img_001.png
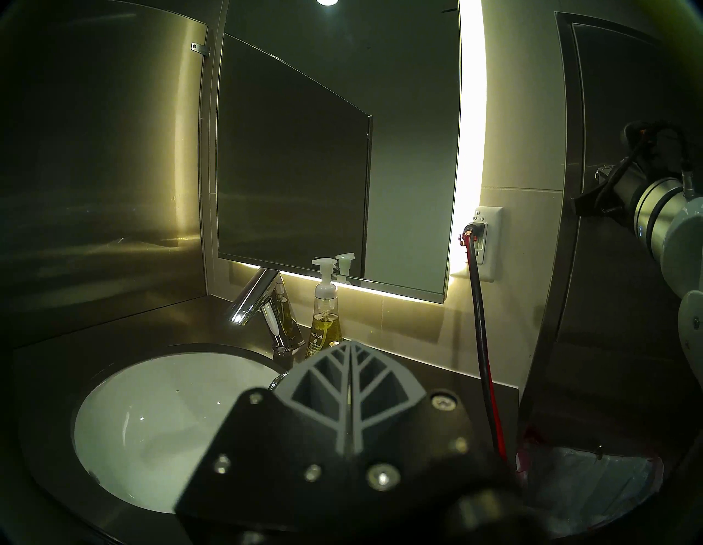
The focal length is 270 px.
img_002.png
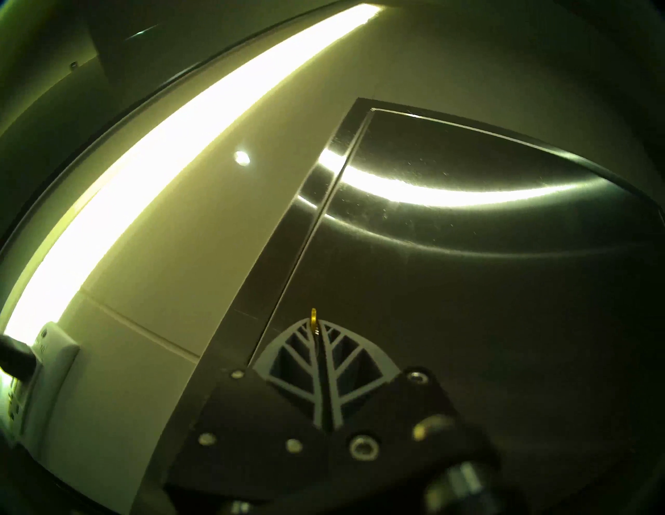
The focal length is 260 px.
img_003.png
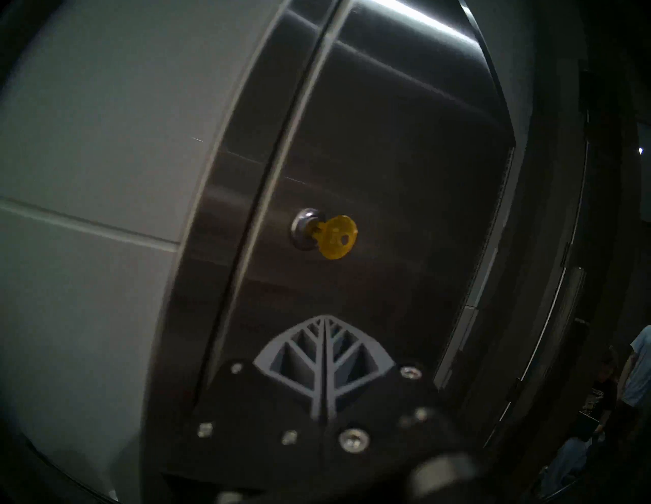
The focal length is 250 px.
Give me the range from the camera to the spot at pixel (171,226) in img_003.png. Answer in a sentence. I'd say 9 cm.
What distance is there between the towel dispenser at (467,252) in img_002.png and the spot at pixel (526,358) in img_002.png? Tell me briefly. 7 cm or so.
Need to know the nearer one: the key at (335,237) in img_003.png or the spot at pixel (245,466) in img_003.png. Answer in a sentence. The closer one is the spot at pixel (245,466) in img_003.png.
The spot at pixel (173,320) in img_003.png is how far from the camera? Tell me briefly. 10 cm, roughly.
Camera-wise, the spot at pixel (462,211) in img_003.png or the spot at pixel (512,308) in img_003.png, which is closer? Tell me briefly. the spot at pixel (462,211) in img_003.png
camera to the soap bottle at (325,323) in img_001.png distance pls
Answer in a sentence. The depth is 51 cm.
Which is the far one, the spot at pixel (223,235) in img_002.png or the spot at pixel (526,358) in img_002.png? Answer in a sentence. The spot at pixel (223,235) in img_002.png is more distant.
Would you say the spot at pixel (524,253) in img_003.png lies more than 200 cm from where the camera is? No
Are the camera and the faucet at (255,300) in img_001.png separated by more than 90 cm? No
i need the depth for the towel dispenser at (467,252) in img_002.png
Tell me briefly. 16 cm, roughly.
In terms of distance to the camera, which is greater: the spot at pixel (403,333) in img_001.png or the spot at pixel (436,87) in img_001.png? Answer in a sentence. My answer is the spot at pixel (403,333) in img_001.png.
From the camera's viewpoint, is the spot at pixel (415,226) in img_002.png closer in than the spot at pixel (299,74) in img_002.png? Yes
